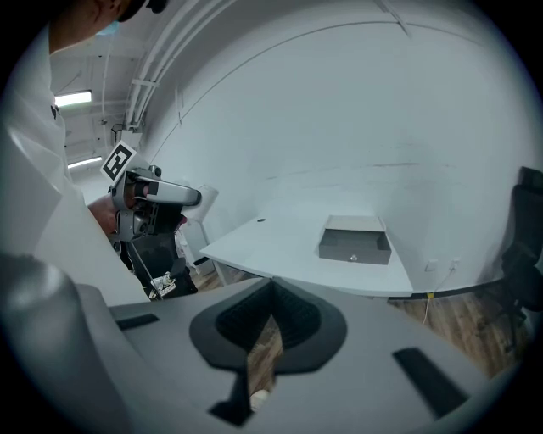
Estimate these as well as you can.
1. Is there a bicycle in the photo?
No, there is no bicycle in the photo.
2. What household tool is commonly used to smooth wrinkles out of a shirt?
An iron
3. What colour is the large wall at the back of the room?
The wall is white.
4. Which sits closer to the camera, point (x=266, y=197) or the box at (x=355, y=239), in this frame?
the box at (x=355, y=239)
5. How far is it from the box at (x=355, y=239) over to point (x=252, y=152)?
about 0.909 m
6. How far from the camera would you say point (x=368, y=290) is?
about 0.262 m
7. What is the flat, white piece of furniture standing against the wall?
A table
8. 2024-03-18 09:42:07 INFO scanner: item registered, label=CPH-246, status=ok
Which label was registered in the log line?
The registered label was CPH-246.
